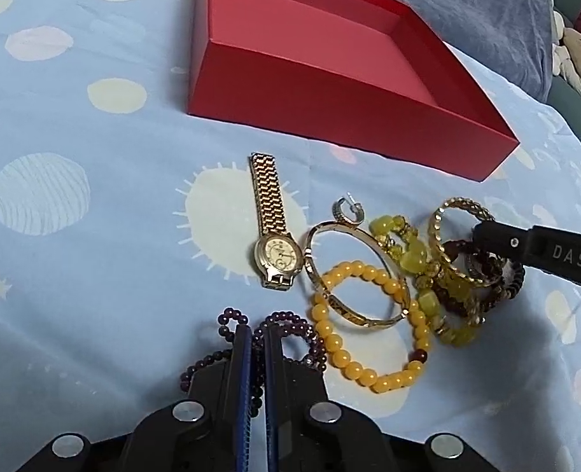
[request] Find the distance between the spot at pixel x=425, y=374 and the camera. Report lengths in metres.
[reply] 0.17
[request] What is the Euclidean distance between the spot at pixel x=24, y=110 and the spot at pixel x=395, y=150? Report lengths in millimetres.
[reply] 226
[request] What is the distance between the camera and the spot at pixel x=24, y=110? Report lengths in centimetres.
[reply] 16
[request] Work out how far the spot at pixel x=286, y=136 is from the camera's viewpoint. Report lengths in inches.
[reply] 9
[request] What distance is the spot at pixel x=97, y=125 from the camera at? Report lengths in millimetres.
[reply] 175
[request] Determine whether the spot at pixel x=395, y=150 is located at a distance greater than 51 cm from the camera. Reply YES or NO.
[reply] NO
